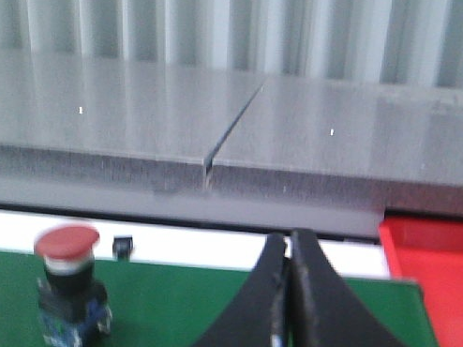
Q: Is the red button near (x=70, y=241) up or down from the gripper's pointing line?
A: down
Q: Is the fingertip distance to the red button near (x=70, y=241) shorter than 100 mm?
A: no
